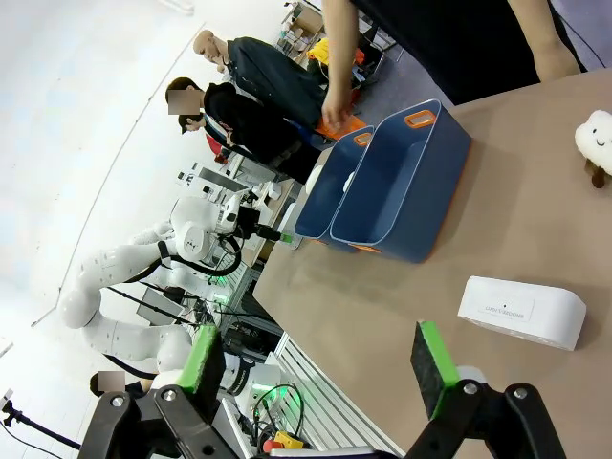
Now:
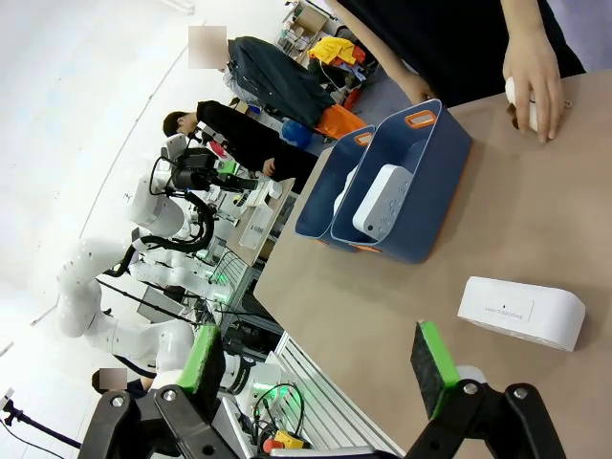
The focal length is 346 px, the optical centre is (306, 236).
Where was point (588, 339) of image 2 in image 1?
[589, 339]
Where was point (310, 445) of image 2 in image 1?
[309, 445]
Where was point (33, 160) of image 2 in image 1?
[33, 161]
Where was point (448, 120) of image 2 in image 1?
[447, 119]
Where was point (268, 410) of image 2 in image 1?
[267, 411]
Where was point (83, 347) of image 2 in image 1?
[82, 349]
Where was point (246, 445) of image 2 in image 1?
[245, 445]
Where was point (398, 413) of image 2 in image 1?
[398, 413]
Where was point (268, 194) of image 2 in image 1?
[267, 195]
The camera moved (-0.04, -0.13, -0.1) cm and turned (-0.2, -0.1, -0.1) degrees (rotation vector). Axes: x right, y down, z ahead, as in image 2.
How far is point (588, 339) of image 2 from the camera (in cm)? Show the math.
Match in image 1: (589, 339)
Lens distortion: too large to triangulate
Depth by eye ≈ 25.0 cm
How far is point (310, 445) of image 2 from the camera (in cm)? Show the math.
Match in image 1: (309, 445)
Lens distortion: too large to triangulate
Depth by eye ≈ 78.5 cm
